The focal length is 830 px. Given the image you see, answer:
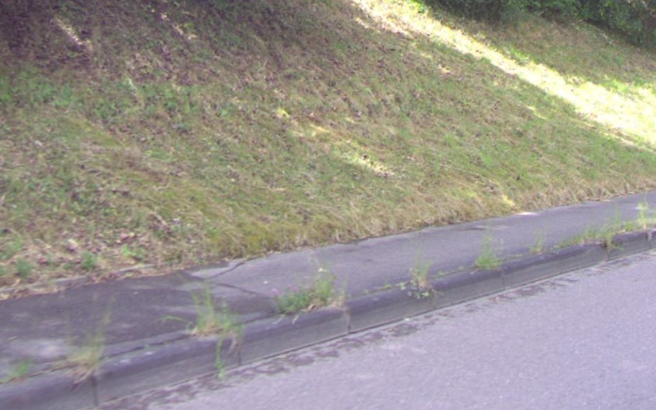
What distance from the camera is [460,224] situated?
30.5ft

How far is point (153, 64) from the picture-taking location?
1078 centimetres

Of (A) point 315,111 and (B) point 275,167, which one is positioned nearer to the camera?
(B) point 275,167

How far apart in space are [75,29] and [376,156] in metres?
4.22

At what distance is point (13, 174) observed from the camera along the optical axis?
6643mm

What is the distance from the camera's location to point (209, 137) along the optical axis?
932 centimetres

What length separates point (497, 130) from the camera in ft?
45.2

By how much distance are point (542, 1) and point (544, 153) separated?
514 inches

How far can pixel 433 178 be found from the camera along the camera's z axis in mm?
10280

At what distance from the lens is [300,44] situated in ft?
45.5

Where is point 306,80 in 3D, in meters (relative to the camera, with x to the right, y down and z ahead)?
(-0.32, -1.77, 12.42)

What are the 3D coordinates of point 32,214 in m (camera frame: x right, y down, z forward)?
(-2.31, 0.10, 6.32)

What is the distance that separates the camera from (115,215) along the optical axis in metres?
6.67

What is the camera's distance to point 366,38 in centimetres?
1569

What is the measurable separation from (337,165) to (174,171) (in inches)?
96.2

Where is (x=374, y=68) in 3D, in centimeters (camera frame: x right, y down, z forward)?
(77, -224, 1443)

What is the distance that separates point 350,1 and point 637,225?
377 inches

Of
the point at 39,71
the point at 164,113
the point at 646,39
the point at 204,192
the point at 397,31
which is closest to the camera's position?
the point at 204,192

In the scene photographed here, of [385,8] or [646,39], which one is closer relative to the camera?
[385,8]

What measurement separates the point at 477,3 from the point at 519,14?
209 cm

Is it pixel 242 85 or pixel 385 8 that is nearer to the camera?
pixel 242 85

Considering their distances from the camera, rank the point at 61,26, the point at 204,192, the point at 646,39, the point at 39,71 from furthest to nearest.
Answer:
the point at 646,39 → the point at 61,26 → the point at 39,71 → the point at 204,192

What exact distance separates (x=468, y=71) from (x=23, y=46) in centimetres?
967
